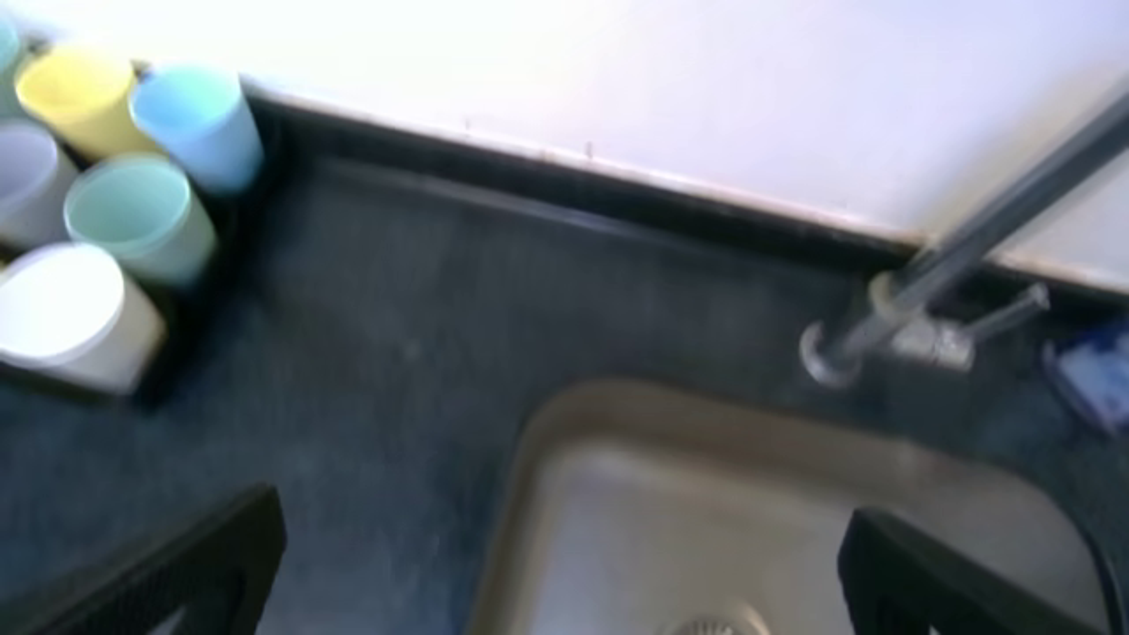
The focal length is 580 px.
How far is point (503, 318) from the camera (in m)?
0.447
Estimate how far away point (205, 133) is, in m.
0.406
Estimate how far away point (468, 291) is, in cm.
45.5
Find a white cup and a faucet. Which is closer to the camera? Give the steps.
White cup: pixel (80, 318), depth ≈ 33.6 cm
Faucet: pixel (888, 323), depth ≈ 37.1 cm
Compare the depths: 33.6 < 37.1
Answer: white cup
